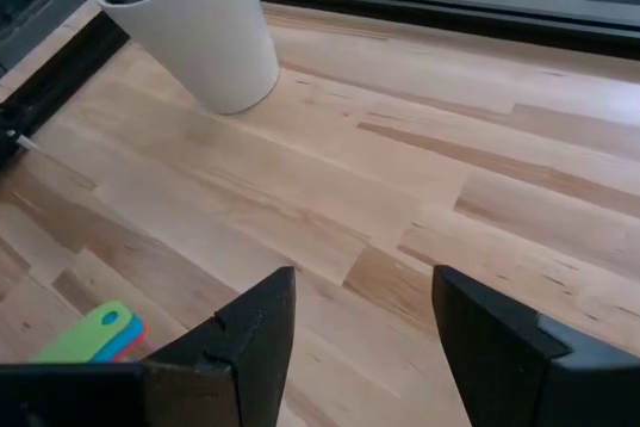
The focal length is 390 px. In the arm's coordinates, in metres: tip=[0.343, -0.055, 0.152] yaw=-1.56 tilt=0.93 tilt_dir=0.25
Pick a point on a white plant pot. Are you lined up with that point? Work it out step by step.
White plant pot: pixel (206, 37)
Going straight down, the gripper lands at: (426, 371)
Error right in the image ≈ -0.140 m
Error up in the image ≈ 0.252 m
Image right, in the arm's axes = (cos(yaw), sin(yaw)) = (cos(-1.56), sin(-1.56)) = (0.011, -1.000)
Image up, in the arm's axes = (-sin(yaw), cos(yaw)) = (1.000, 0.011)
Move = error right × image right + error up × image up = -0.140 × (0.011, -1.000) + 0.252 × (1.000, 0.011) = (0.250, 0.143) m
Goal = tip + move = (0.343, -0.055) + (0.250, 0.143) = (0.593, 0.088) m
Length of the move = √(0.250² + 0.143²) = 0.288 m
Lined up (within 0.02 m)? 0.288 ≥ 0.02, so no
